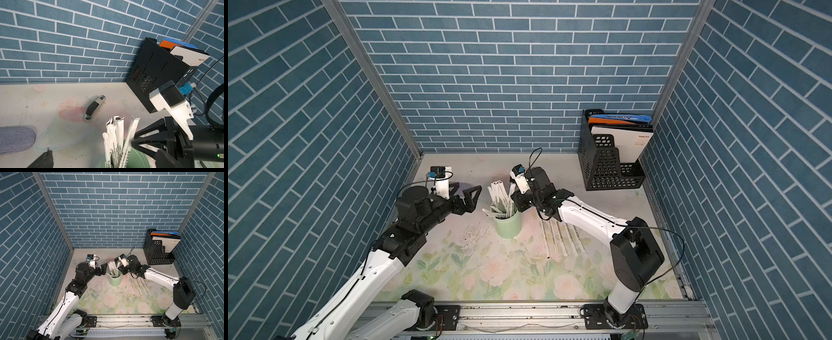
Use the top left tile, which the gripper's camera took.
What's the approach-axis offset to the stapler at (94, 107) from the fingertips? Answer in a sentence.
Measured along the approach axis, the fingertips are short of the stapler at (94, 107) by 0.291 metres.
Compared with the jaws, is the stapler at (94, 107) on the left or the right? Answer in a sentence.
Relative to the gripper, the stapler at (94, 107) is on the left.
